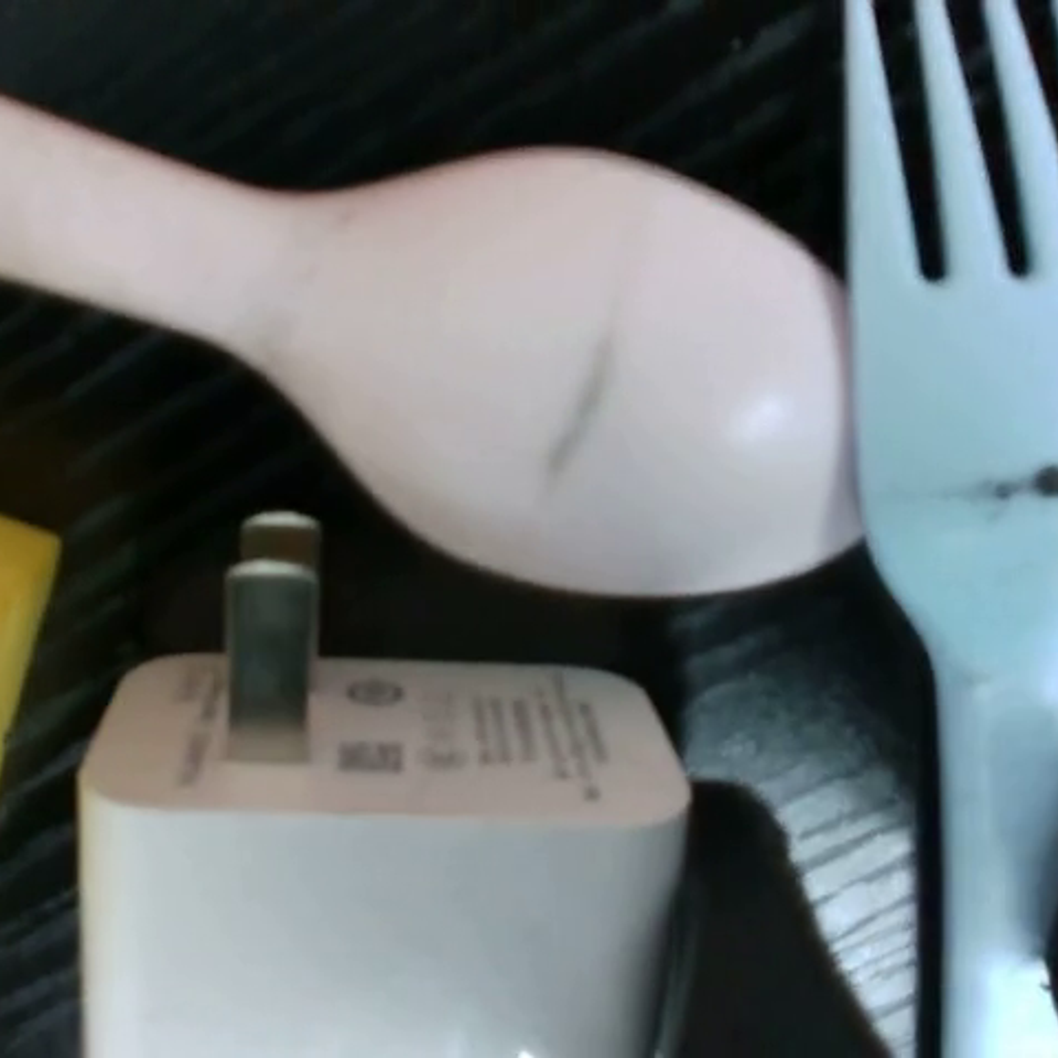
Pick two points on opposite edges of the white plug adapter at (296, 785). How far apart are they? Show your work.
Physical span ≈ 4.5 cm
Endpoints: (80, 785), (688, 785)
Span in the image = 688 − 80 = 608 px
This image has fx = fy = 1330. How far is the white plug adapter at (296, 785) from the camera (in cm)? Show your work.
Depth = focal length × physical span / span in the image = 1330 × 4.5 / 608 = 9.8 cm
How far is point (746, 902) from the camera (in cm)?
8.9
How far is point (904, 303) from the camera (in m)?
0.105
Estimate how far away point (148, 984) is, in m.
0.098
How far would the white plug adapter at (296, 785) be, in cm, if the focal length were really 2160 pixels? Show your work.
Depth = focal length × physical span / span in the image = 2160 × 4.5 / 608 = 16.0 cm
